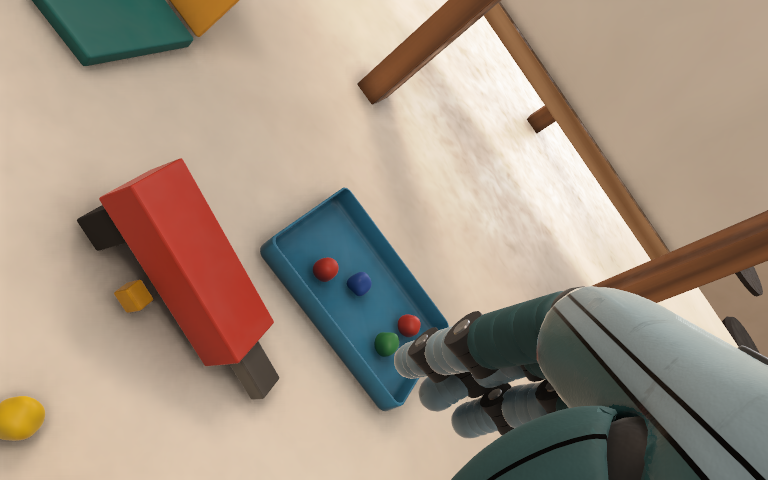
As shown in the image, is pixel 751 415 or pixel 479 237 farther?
pixel 479 237

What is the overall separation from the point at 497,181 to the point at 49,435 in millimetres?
862

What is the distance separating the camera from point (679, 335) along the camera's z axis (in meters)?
0.09

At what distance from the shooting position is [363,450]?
1.799 ft

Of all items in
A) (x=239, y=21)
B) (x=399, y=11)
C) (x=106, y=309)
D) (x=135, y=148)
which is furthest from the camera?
(x=399, y=11)

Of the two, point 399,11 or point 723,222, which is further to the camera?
point 399,11

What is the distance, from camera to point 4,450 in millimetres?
349

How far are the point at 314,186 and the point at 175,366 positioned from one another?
0.29 meters

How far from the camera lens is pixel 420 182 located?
86.1 centimetres

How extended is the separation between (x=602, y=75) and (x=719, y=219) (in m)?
0.34

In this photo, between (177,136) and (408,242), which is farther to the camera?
(408,242)

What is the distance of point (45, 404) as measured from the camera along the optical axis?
0.38m

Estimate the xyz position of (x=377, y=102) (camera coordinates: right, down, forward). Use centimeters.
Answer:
(-1.0, -21.8, 87.8)

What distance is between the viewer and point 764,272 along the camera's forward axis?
14.509 feet

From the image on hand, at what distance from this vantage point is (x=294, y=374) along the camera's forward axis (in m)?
0.53

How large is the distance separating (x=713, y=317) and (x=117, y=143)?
1857mm

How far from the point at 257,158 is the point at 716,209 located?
844mm

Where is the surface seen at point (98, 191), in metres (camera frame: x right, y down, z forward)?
(-0.244, -0.041, 0.473)

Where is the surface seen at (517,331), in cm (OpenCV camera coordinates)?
(3.1, 2.1, 12.9)

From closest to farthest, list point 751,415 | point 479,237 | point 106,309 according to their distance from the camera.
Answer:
point 751,415, point 106,309, point 479,237

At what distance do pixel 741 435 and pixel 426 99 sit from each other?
0.99 metres

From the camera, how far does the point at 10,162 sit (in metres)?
0.43

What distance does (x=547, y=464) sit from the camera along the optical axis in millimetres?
74
